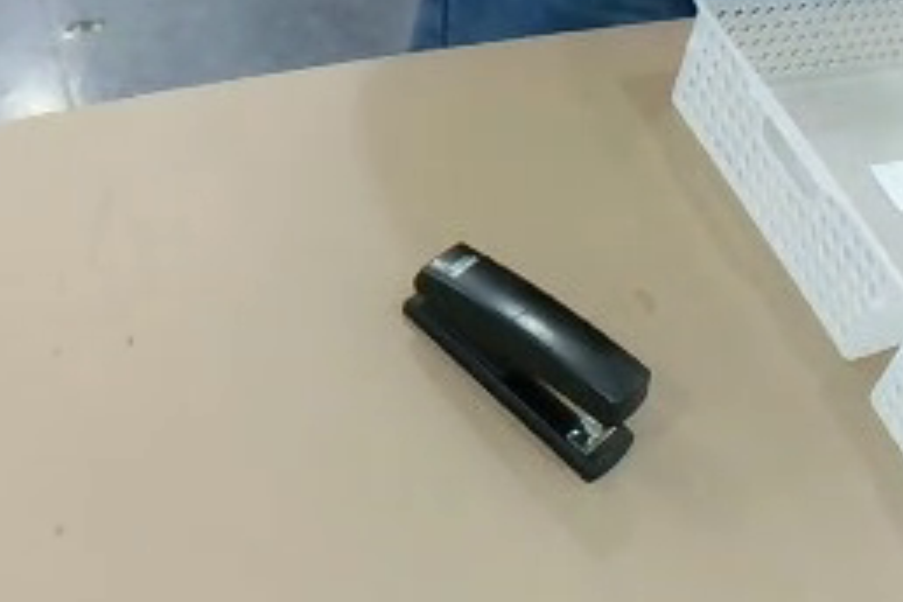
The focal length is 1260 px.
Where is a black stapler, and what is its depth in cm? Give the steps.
Pixel: (551, 369)
Edges: (436, 260), (632, 439)
Span in the image = sqrt((632 - 436)^2 + (439 - 260)^2) = 265 px
Physical span ≈ 11.7 cm
Depth = focal length * physical span / span in the image = 1260 * 11.7 / 265 = 55.6 cm
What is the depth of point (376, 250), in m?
0.591
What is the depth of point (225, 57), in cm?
186.5
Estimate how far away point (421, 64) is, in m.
0.666
